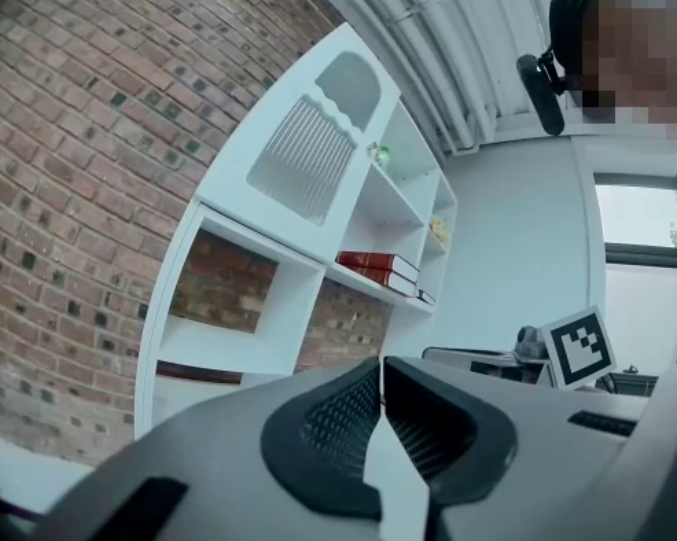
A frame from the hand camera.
Seen from the camera, the spot at pixel x=528, y=227 lies at a depth of 91.3 centimeters.
Seen from the camera, the spot at pixel x=544, y=379 lies at a depth of 11.5 centimeters.
Seen from the camera, the spot at pixel x=508, y=275 lies at a depth of 93.5 centimeters.
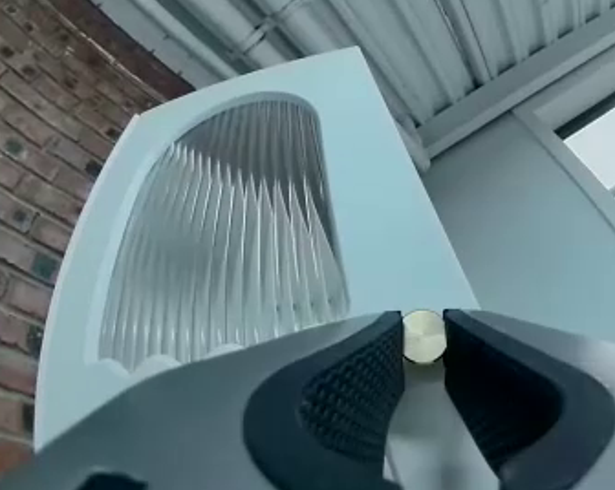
Seen from the camera, the spot at pixel x=343, y=44 lies at a depth of 111.0 centimeters.
Seen from the camera, the spot at pixel x=445, y=169 lies at a depth of 139.5 centimeters.
Seen from the camera, the spot at pixel x=504, y=295 lies at a depth of 100.0 centimeters.
